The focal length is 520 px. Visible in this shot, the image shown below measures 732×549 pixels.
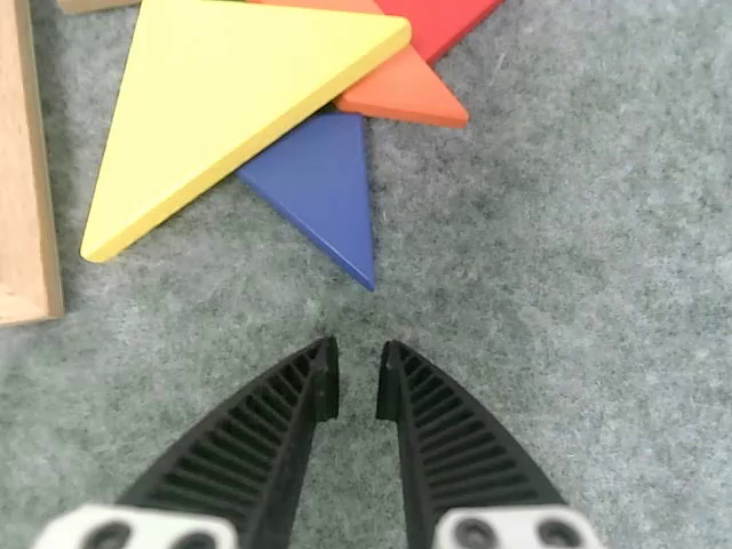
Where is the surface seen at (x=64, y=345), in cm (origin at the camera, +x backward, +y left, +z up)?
(-13.0, 7.3, -1.9)

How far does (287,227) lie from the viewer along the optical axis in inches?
5.63

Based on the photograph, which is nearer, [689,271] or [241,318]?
[241,318]

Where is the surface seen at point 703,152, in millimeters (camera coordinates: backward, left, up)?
(-169, -111, 37)

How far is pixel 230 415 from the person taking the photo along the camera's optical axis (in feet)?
0.320

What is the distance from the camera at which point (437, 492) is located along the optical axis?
83mm

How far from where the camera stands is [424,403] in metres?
0.106

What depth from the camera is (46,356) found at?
0.129 m

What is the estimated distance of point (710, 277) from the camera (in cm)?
16.4

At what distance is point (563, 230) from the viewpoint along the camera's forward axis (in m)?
0.158

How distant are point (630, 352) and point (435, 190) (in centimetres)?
7.7

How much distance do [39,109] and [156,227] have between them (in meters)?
0.043

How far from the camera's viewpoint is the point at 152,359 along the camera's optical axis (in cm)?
13.3

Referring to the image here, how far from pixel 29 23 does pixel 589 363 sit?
18.2cm

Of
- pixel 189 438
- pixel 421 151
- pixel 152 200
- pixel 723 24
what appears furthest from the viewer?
pixel 723 24

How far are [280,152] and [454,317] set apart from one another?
0.218 ft
